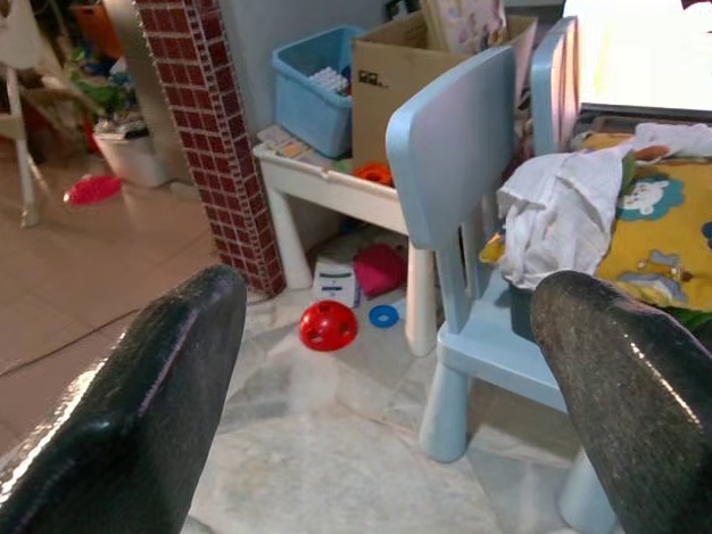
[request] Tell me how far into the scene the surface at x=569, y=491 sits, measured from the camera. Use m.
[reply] 0.756 m
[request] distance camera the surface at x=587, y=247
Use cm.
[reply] 56.1 cm
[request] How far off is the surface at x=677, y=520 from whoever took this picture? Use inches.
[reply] 2.5 in
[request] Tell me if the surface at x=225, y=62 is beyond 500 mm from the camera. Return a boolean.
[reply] true
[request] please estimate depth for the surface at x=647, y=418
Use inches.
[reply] 2.6 in
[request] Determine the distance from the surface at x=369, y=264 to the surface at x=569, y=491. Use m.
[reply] 0.706 m
